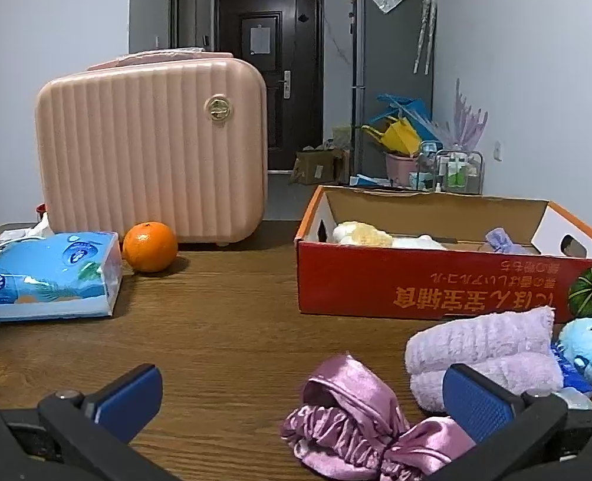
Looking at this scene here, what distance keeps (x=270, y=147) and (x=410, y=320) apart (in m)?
4.69

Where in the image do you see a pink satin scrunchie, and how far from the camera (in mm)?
[359, 418], 208 mm

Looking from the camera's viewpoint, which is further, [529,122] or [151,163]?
[529,122]

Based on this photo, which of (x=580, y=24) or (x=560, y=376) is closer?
(x=560, y=376)

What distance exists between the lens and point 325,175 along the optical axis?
4.38 metres

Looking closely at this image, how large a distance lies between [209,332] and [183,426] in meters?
0.12

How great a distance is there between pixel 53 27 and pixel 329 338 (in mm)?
3010

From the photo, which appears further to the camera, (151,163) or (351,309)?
(151,163)

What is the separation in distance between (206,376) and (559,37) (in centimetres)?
156.8

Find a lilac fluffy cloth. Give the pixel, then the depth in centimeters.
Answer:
(483, 347), 23.0 centimeters

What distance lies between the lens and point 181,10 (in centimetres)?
368.4

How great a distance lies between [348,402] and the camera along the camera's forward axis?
21.2 centimetres

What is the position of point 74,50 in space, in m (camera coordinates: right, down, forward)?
(-1.454, -1.255, 2.443)

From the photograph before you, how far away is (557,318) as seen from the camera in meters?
0.37

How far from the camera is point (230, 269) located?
506 mm

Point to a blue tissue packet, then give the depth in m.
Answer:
(48, 274), 0.372 m

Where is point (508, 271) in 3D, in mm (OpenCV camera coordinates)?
(189, 26, 361)

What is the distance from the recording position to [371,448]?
0.695 ft

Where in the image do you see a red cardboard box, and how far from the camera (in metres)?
(459,285), 0.373 metres

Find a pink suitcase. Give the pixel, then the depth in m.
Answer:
(152, 160), 0.520 m

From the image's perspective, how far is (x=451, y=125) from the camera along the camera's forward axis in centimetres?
253.8

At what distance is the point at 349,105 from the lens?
4.72 m
